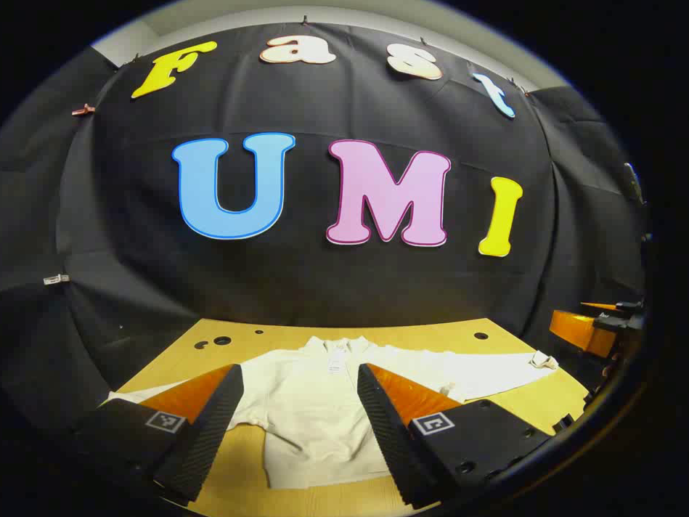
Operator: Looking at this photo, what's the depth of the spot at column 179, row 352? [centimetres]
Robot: 44.8 centimetres
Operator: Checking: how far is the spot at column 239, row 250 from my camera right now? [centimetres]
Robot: 56.5 centimetres
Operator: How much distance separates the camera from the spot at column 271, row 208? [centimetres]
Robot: 53.0 centimetres
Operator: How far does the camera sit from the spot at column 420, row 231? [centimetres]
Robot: 59.7 centimetres
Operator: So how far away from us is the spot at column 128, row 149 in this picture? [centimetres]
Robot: 38.8 centimetres
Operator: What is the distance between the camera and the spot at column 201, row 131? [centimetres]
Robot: 44.2 centimetres
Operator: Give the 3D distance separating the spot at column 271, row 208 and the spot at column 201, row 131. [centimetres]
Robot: 32.4 centimetres
